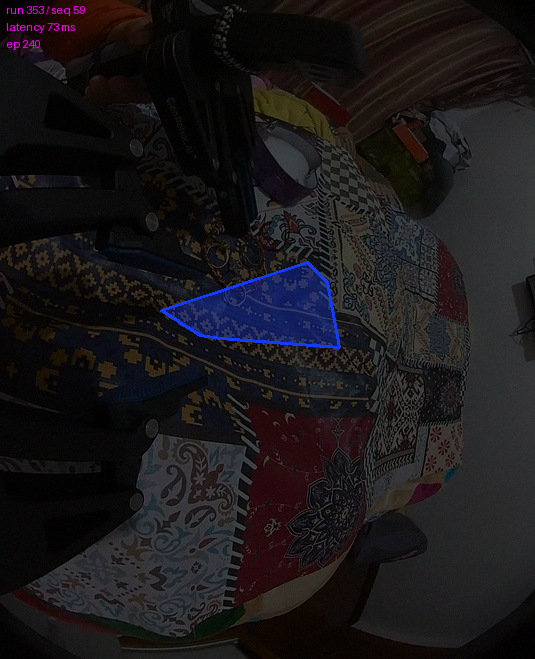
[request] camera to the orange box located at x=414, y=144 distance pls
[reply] About 104.1 cm
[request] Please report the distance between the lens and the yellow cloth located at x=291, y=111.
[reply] About 44.7 cm
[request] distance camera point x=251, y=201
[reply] About 18.1 cm
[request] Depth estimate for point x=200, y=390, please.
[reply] About 13.0 cm
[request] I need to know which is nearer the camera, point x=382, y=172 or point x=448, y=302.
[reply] Point x=448, y=302
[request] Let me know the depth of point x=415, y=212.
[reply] About 145.3 cm
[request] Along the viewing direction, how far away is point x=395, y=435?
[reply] About 41.1 cm
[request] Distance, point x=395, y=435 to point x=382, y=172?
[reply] About 127.9 cm
